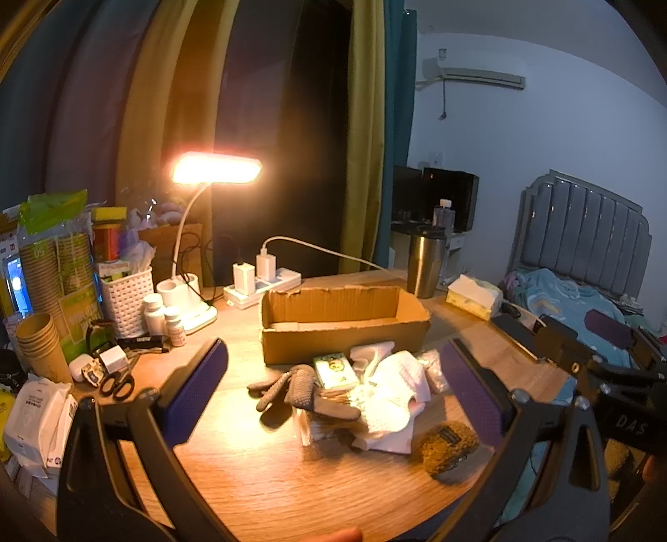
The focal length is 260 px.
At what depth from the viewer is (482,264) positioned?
1972 mm

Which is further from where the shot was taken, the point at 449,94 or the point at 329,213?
the point at 449,94

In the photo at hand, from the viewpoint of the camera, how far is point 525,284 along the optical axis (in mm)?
1360

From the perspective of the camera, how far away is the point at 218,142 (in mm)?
787

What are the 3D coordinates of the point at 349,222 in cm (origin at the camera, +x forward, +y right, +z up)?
(111.0, 7.6, 20.6)

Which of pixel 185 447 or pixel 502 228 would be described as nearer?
pixel 185 447

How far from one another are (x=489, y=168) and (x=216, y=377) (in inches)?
91.00

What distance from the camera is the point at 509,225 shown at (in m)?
1.755

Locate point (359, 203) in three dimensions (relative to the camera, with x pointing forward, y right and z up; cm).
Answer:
(109.6, 12.2, 28.9)

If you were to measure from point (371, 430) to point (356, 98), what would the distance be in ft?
3.802

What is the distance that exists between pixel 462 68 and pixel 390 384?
8.069 ft

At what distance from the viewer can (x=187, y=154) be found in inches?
9.31

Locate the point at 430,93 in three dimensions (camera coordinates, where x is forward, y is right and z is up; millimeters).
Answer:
(1815, 905, 1622)

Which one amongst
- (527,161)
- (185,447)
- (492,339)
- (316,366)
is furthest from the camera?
(527,161)

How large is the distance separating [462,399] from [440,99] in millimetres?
2503

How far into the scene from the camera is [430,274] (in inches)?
22.13

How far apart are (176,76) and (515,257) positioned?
93.98 inches

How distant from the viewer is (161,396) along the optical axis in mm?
63

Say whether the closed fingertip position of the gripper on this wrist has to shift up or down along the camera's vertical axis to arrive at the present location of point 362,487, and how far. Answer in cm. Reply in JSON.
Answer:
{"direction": "down", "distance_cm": 17.8}

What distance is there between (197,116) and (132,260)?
1.266 feet

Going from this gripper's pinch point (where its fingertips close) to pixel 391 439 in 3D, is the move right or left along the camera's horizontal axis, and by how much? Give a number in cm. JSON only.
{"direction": "right", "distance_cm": 6.7}

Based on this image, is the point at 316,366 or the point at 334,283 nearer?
the point at 316,366

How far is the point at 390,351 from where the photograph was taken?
1.187 ft

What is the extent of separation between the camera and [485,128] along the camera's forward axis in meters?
1.640

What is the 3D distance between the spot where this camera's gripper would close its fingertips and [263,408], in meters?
0.189

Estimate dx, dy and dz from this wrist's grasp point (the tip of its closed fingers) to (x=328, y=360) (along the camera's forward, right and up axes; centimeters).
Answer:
(20.5, -0.5, -9.1)

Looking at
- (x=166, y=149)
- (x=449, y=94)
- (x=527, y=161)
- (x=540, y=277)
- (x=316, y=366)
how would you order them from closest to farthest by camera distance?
(x=316, y=366) < (x=166, y=149) < (x=540, y=277) < (x=527, y=161) < (x=449, y=94)
